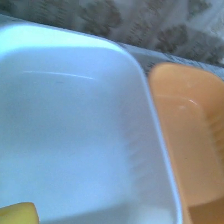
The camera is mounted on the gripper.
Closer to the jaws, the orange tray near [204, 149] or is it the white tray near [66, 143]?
The white tray.
